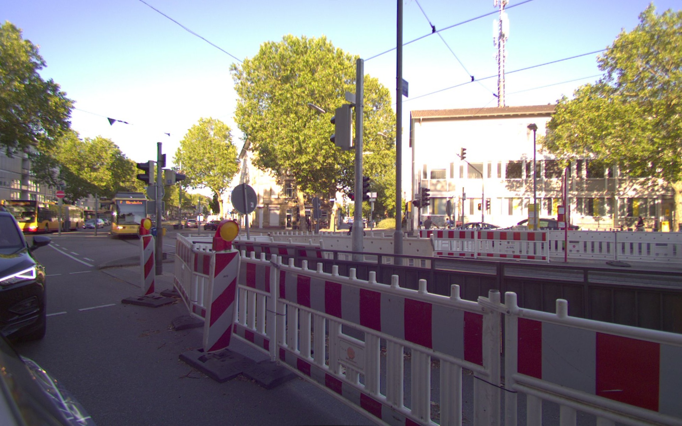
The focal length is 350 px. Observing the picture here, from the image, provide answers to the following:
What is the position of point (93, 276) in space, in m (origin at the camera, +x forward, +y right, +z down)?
(8.78, -6.01, 1.56)

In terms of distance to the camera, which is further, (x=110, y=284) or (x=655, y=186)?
(x=655, y=186)

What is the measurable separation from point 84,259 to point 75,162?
6441 cm

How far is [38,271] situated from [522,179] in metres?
39.4

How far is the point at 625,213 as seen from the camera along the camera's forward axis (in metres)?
34.7

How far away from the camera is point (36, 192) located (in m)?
67.4

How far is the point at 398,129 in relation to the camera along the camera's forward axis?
14.7 feet

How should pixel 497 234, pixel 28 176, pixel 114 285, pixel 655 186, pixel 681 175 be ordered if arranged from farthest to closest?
1. pixel 28 176
2. pixel 655 186
3. pixel 681 175
4. pixel 497 234
5. pixel 114 285

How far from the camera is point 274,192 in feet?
176

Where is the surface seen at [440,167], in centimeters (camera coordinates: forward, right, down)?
(3773, 1122, -465)

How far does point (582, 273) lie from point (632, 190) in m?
33.4

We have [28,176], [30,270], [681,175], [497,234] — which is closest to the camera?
[30,270]

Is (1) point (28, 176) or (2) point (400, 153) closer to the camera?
(2) point (400, 153)

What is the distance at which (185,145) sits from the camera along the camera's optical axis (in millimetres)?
58981

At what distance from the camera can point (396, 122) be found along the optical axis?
437cm

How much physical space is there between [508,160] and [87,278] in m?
37.3

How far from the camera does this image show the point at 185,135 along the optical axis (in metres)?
66.0

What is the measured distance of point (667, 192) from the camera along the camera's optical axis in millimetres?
33712

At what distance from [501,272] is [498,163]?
1346 inches

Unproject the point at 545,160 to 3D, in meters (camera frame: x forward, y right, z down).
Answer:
(35.86, 21.26, -5.09)

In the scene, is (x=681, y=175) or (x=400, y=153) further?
(x=681, y=175)

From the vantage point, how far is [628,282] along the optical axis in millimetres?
8298

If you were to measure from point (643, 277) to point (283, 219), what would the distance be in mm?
47008
